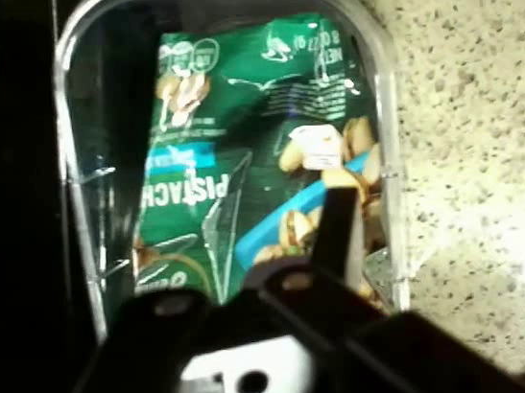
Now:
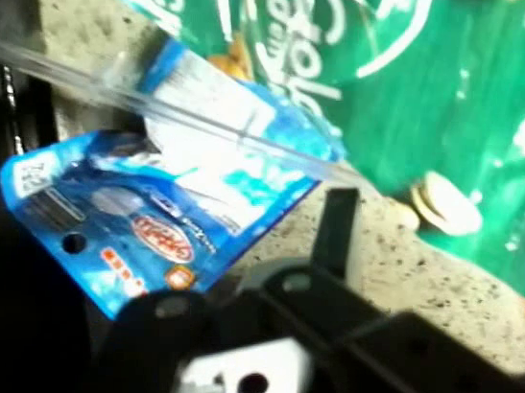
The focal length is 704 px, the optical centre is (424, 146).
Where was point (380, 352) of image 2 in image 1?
on the gripper
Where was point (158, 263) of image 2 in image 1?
hidden
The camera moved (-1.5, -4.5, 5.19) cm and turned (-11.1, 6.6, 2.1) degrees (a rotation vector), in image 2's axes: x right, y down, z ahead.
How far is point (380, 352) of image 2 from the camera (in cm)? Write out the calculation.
Same point in image 1: it moves with the camera, so can't triangulate
Depth by eye ~ 9.2 cm
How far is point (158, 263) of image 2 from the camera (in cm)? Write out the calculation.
Same point in image 1: hidden, so can't triangulate
Depth by eye ~ 25.8 cm
